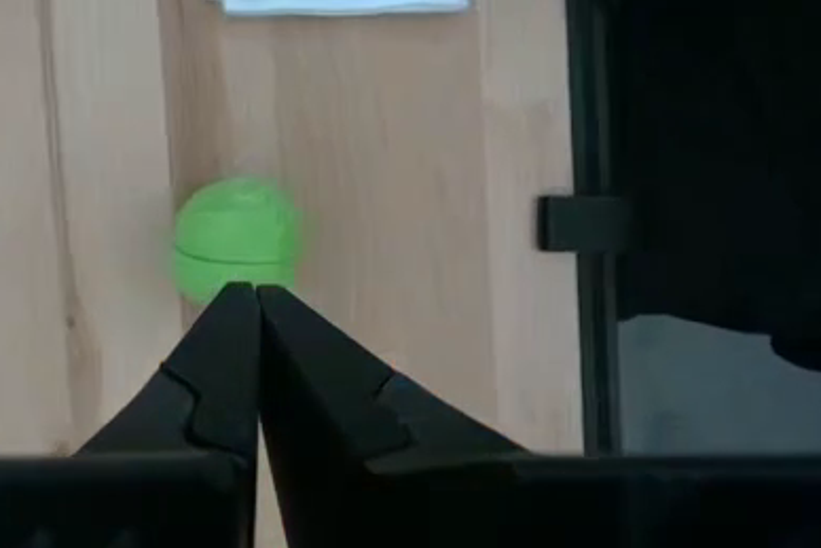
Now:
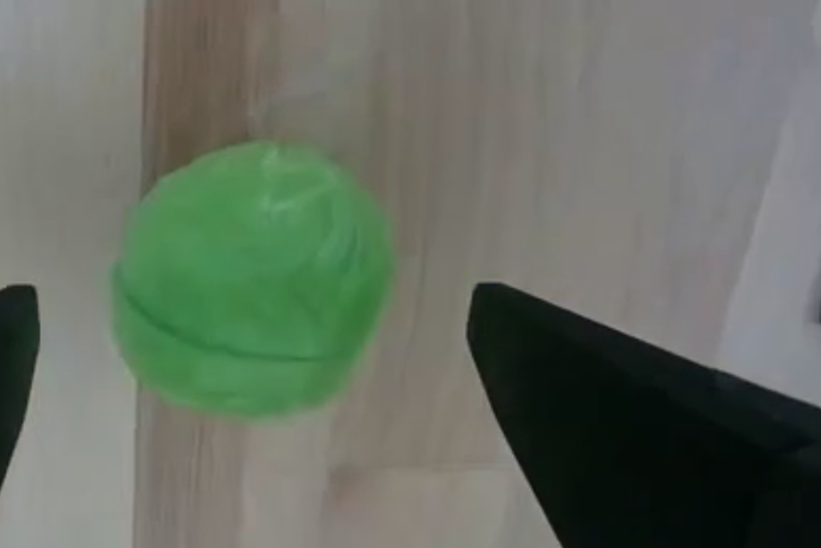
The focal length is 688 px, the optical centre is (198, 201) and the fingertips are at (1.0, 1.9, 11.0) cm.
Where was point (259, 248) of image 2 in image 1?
[239, 214]
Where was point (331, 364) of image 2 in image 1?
[278, 266]
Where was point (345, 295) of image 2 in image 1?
[279, 233]
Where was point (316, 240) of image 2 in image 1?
[263, 209]
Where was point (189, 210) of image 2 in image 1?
[205, 204]
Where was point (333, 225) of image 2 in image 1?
[270, 203]
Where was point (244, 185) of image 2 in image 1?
[228, 191]
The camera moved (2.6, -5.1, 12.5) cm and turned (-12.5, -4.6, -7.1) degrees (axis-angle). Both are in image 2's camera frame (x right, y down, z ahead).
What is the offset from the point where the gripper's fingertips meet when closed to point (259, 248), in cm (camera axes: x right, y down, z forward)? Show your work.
Same point in image 1: (239, 214)
Lens distortion: small
Corrected for the turn = (239, 214) rotated by (12.5, 4.6, 7.1) degrees = (304, 71)
Shift in y = 71 - 248 = -177 px
Pixels from centre = 71 - 201 = -130 px
Depth = (focal length * move down - pixels from centre * move ahead) / shift = (688 * (-5.1) - (-130) * 12.5) / (-177) = (-3508.8 - (-1625)) / (-177) = -1883.8 / (-177) = 10.6 cm
Right of the camera = (x - centre x) * depth / focal length = (259 - 198) * 10.6 / 688 = 0.9 cm
Down from the camera = (y - centre y) * depth / focal length = (248 - 201) * 10.6 / 688 = 0.7 cm
Offset = (right, down, depth) - fingertips = (0.9, 0.7, 10.6) - (1.0, 1.9, 11.0) = (-0.1, -1.2, -0.4) cm
Between the fingers? maybe
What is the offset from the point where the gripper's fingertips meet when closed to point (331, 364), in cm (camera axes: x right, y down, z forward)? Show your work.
Same point in image 1: (278, 266)
Lens distortion: small
Corrected for the turn = (278, 266) rotated by (12.5, 4.6, 7.1) degrees = (335, 129)
Shift in y = 129 - 364 = -235 px
Pixels from centre = 129 - 201 = -72 px
Depth = (focal length * move down - pixels from centre * move ahead) / shift = (688 * (-5.1) - (-72) * 12.5) / (-235) = (-3508.8 - (-900)) / (-235) = -2608.8 / (-235) = 11.1 cm
Right of the camera = (x - centre x) * depth / focal length = (331 - 198) * 11.1 / 688 = 2.1 cm
Down from the camera = (y - centre y) * depth / focal length = (364 - 201) * 11.1 / 688 = 2.6 cm
Offset = (right, down, depth) - fingertips = (2.1, 2.6, 11.1) - (1.0, 1.9, 11.0) = (1.1, 0.7, 0.1) cm
Between the fingers? yes
